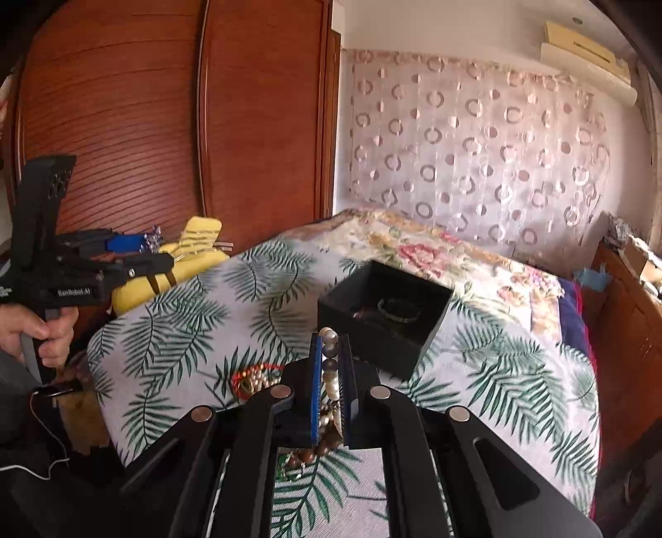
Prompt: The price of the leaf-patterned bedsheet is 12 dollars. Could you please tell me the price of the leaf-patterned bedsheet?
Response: 12 dollars

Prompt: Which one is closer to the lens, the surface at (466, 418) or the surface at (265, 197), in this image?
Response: surface at (466, 418)

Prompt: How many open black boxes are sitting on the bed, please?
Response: One black box.

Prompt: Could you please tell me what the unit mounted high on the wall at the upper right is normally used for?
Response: It is an air conditioner, normally used to cool the air in a room.

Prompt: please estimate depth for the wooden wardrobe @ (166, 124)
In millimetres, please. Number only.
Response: 621

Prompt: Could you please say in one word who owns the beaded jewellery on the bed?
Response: Unknown

